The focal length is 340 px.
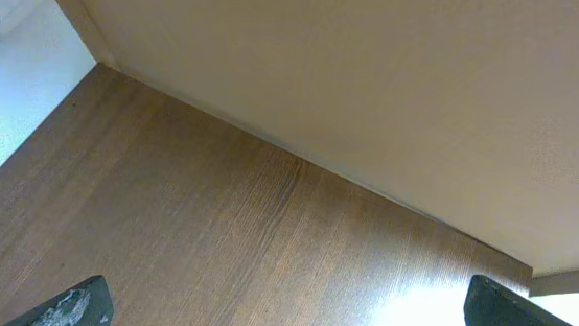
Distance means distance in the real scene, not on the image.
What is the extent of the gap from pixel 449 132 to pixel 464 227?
0.224 m

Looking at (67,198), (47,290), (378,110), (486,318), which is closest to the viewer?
(486,318)

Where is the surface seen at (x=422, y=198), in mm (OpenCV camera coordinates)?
(193, 51, 489)

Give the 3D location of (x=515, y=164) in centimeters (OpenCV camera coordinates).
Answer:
(23.3, 0.2, 34.5)

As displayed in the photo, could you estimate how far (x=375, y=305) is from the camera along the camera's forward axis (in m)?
0.475

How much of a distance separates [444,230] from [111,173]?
0.527 m

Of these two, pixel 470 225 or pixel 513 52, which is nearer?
pixel 513 52

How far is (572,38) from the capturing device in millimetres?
224

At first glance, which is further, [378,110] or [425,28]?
[378,110]

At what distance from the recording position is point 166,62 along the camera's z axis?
1.648 feet

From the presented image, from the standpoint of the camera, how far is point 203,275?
0.473 m

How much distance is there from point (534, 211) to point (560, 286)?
15.1 cm

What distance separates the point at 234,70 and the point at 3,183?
1.296 ft

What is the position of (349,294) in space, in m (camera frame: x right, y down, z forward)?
(0.086, 0.187, 0.478)

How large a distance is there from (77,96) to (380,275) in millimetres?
573

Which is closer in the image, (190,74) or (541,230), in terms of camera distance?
(541,230)

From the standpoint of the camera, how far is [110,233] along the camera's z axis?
0.488 meters

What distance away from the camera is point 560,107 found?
10.58 inches

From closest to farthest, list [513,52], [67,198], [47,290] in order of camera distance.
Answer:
[513,52] → [47,290] → [67,198]

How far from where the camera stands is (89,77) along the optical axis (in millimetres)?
592

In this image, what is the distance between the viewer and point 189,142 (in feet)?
1.820

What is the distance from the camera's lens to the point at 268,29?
349 mm

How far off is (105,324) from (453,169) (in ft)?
1.313
